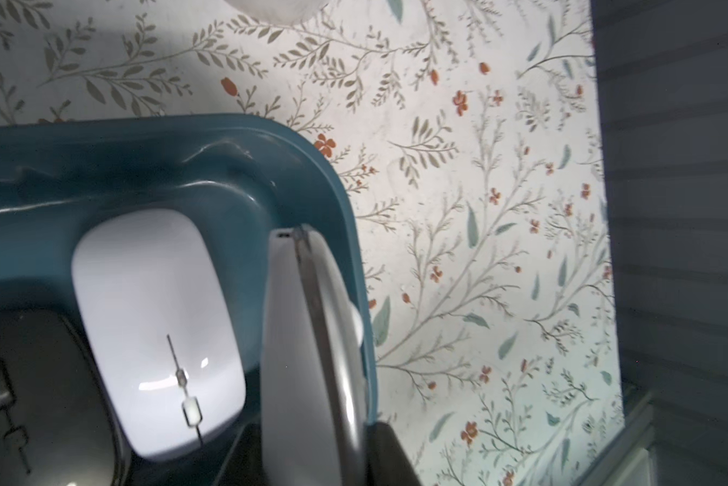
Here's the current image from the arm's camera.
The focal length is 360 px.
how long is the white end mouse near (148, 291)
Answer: 4.2 in
